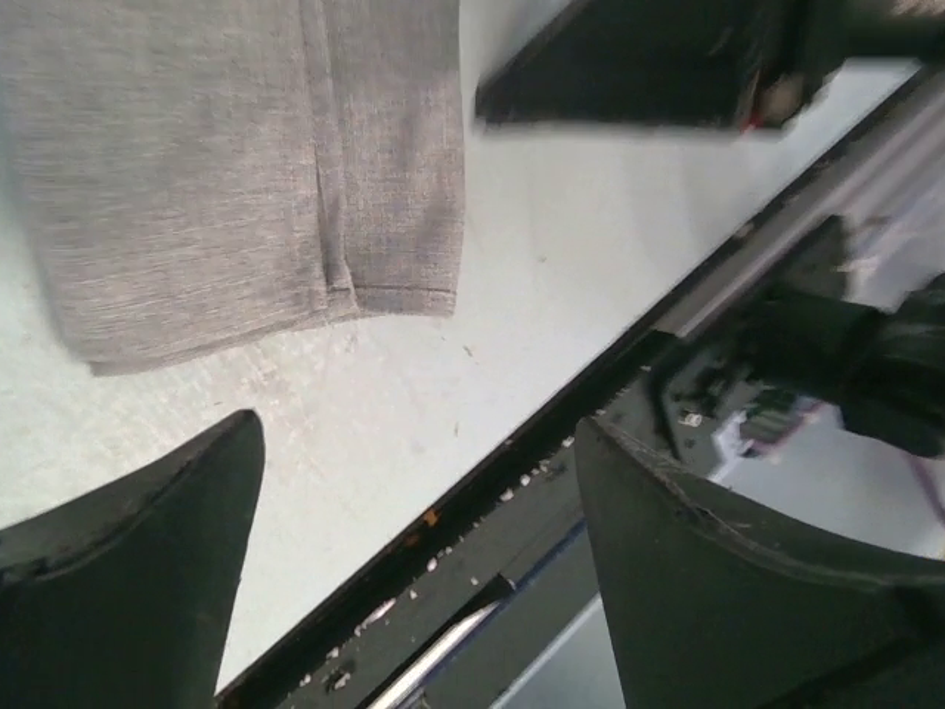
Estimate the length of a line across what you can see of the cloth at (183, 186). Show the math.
True size ≈ 16.5 cm
Edges: (19, 186), (462, 186)
Size in the image = 462 - 19 = 443 px
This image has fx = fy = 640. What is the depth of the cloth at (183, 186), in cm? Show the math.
Depth = focal length * true size / size in the image = 640 * 16.5 / 443 = 23.8 cm
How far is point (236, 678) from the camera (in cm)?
28.4
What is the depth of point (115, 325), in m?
0.220
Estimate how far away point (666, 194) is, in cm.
34.8
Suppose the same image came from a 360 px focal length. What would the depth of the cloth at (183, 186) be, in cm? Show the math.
Depth = focal length * true size / size in the image = 360 * 16.5 / 443 = 13.4 cm
